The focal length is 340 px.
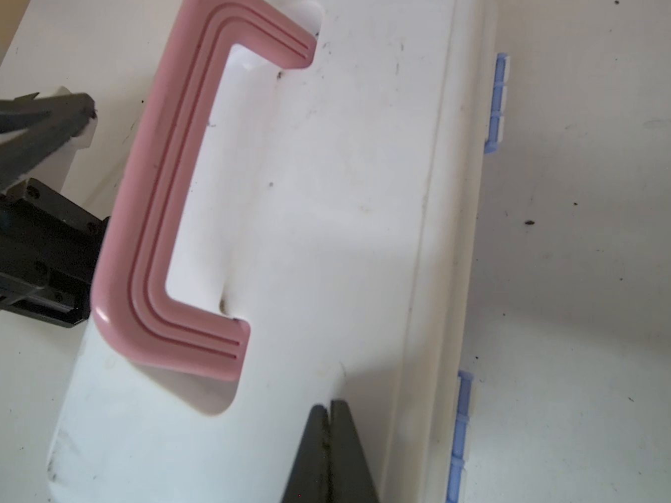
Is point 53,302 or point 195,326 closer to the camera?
point 195,326

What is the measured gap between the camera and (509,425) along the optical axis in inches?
7.80

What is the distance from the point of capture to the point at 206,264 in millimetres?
128

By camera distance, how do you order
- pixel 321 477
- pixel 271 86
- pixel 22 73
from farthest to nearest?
1. pixel 22 73
2. pixel 271 86
3. pixel 321 477

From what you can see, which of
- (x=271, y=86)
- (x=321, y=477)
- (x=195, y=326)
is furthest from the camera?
(x=271, y=86)

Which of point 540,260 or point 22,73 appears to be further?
point 22,73

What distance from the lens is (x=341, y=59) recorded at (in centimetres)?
12.2

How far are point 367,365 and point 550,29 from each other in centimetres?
26.8

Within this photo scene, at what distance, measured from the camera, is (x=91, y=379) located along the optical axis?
134mm

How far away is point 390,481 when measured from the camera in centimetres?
9.5

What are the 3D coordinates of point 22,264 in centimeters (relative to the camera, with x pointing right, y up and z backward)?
(-15.7, -0.6, -16.4)

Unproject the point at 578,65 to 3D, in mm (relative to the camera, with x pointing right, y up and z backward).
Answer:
(165, 119, -225)

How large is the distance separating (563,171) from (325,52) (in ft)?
0.578

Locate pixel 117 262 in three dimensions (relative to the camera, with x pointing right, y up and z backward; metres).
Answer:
(-0.063, -0.003, -0.095)

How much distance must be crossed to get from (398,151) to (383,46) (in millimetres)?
39

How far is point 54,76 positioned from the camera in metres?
0.403

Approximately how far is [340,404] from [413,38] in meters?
0.113

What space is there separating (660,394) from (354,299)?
0.188 m

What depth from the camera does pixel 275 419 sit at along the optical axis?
107mm

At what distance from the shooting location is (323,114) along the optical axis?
0.394 feet

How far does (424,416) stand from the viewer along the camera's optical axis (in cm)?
9.9

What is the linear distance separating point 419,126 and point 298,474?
0.095 meters
